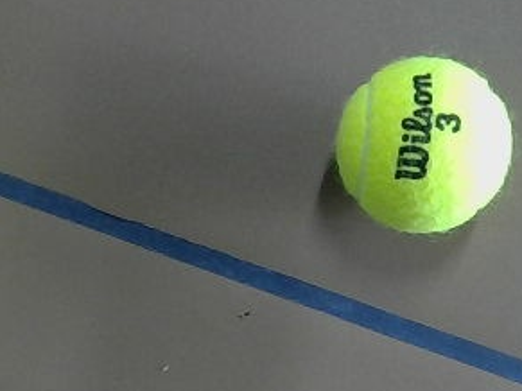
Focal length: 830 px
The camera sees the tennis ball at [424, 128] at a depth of 0.30 metres.
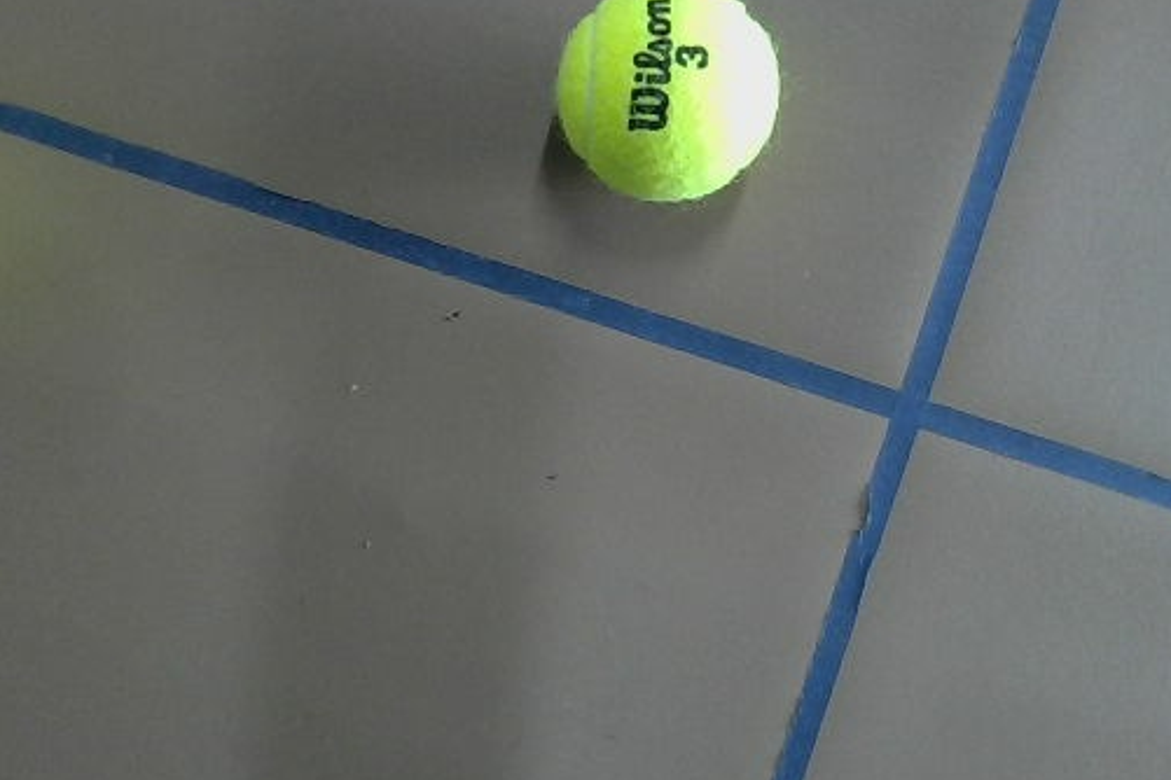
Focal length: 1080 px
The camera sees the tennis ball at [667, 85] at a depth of 0.31 metres.
